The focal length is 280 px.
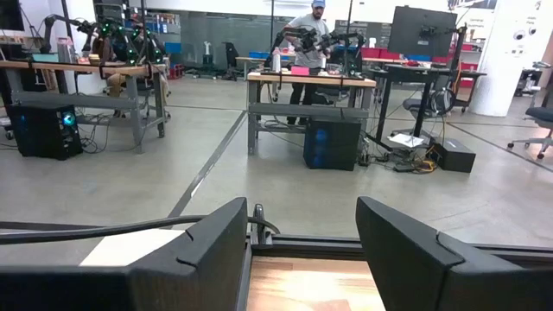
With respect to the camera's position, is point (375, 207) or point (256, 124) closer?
point (375, 207)

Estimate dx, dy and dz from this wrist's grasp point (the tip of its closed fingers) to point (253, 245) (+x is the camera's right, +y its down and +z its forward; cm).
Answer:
(-3.9, 8.2, 21.1)

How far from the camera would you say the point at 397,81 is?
111.17 inches

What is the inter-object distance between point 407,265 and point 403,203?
2322 mm

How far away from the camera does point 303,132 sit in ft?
9.68

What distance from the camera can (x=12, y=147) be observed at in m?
2.74

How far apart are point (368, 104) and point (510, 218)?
4.697ft

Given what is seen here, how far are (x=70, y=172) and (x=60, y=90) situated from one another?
3.894 feet

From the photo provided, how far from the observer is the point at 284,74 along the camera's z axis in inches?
90.75

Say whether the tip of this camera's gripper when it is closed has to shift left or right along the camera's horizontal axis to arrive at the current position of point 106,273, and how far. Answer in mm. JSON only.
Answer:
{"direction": "left", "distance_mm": 31}

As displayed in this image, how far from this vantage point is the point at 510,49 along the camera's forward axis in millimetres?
4454

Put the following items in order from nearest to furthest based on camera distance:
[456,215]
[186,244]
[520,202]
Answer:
1. [186,244]
2. [456,215]
3. [520,202]

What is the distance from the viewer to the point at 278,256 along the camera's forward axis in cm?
33.3

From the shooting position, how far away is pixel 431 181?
8.346 ft

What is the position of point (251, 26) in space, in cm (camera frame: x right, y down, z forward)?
(-46.6, -226.4, 479.5)

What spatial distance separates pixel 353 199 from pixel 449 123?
3.45 metres

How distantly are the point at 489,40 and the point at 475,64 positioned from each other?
1.445 ft

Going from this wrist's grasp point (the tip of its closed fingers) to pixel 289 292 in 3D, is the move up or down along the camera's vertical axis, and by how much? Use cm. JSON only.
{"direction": "down", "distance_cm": 12.0}

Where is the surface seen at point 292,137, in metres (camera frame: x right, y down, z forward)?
(0.167, -0.247, 3.459)

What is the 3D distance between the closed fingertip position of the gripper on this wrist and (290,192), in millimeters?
2127

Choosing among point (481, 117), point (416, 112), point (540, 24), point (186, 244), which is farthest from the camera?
point (481, 117)

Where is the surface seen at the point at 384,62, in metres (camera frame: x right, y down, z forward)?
(1.177, -1.058, 3.093)

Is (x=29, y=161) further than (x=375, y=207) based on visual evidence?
Yes

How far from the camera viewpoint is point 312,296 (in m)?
0.28

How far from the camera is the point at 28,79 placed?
8.615 feet

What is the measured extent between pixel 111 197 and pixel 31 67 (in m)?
1.60

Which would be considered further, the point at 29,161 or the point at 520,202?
the point at 29,161
